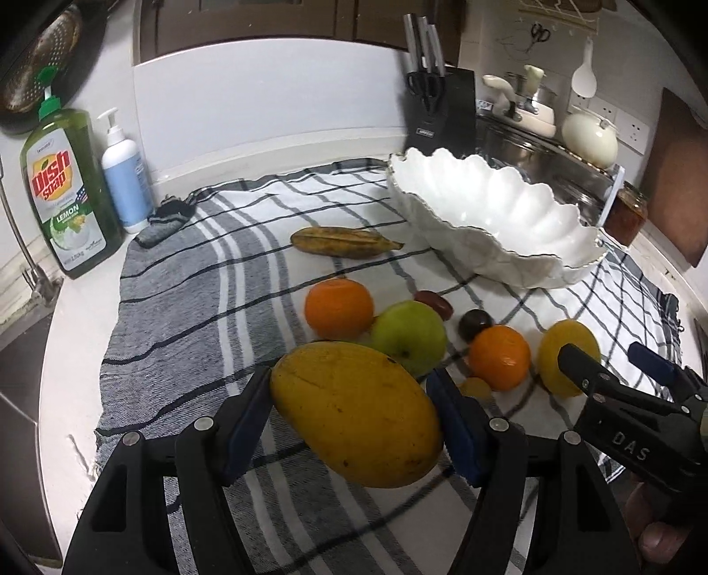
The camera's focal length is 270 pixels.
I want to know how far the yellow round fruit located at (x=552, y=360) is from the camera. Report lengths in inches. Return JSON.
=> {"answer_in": 5.9}
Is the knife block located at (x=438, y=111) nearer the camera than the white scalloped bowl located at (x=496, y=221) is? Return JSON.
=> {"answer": false}
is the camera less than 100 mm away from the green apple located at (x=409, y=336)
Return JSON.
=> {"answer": false}
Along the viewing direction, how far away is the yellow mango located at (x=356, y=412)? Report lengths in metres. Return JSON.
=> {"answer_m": 0.085}
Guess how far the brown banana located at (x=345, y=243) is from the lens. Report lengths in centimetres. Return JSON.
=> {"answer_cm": 24.5}
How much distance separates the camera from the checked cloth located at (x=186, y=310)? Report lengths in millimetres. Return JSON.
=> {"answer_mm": 202}
